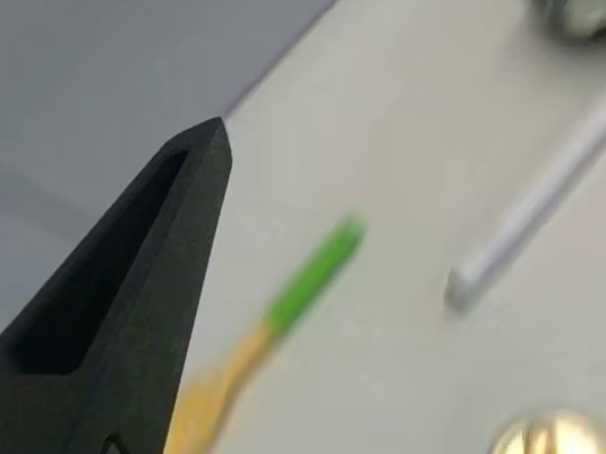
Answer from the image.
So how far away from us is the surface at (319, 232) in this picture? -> 0.480 metres.
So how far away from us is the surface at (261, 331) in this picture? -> 0.467 metres.
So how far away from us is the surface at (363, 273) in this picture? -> 0.451 metres.
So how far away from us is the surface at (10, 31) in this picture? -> 0.445 metres.
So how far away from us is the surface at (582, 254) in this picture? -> 0.383 metres.
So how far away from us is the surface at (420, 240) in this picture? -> 0.440 metres.
